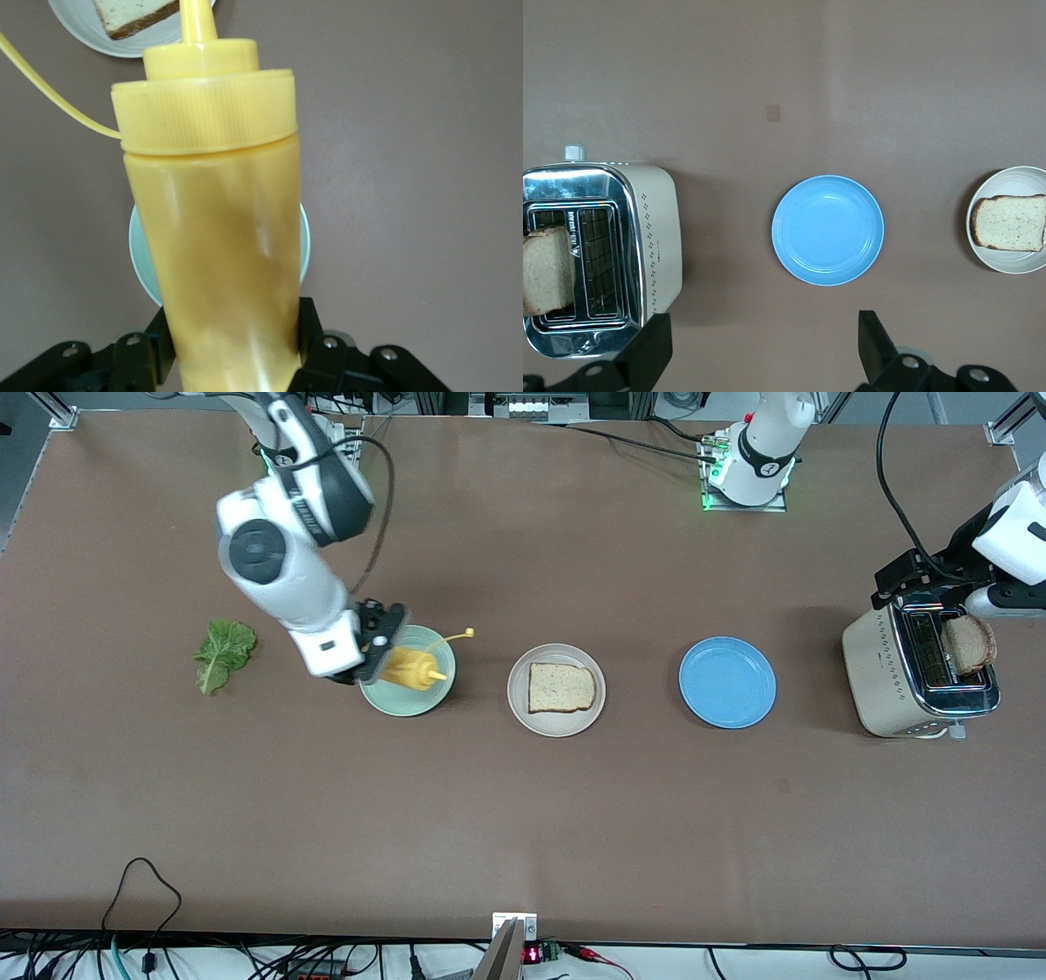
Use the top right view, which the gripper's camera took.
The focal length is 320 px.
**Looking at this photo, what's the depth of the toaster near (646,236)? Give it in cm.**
41.0 centimetres

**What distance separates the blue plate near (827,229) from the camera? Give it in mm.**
572 millimetres

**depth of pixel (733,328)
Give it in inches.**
23.2 inches

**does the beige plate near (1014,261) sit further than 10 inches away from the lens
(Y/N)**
Y

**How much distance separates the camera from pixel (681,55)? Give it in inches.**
21.3 inches

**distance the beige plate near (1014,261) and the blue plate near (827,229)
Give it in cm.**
35.3 centimetres

